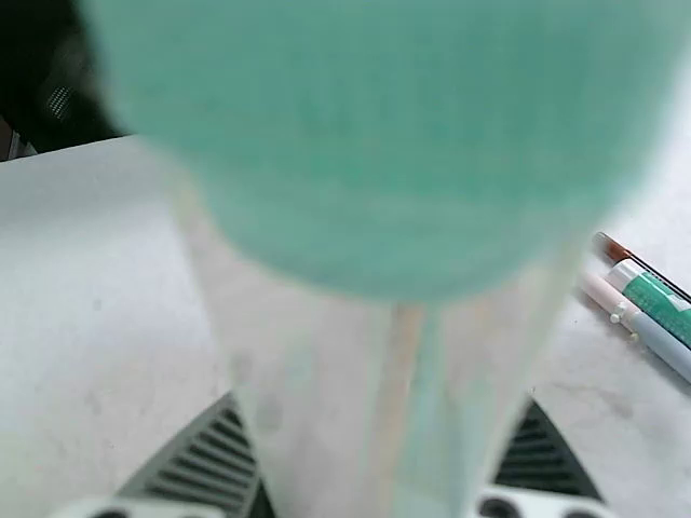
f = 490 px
Prompt: I need the actual distance from the spot at pixel [41, 262] to the spot at pixel [668, 138], not the on-screen one. Round it.
Response: 0.46 metres

Prompt: depth of the spot at pixel [161, 196]
Round it.
Response: 0.35 metres

Prompt: How much extra depth does the spot at pixel [668, 138] have over the spot at pixel [683, 243]? Round it.
Response: 0.08 metres

Prompt: Let me know the depth of the spot at pixel [600, 426]. Round it.
Response: 0.23 metres

Prompt: How far into the scene is the spot at pixel [41, 262], counting from the camera? Round it.
Response: 0.31 metres

Prompt: How far away does the spot at pixel [146, 221] sit from the point where this was shot? Round it.
Response: 0.33 metres

Prompt: Give the depth of the spot at pixel [678, 324] relative to the camera. Round it.
Response: 0.25 metres

Prompt: How far would I have to move to get from the spot at pixel [678, 324] to the spot at pixel [600, 426] in a straight line? Round it.
Response: 0.07 metres

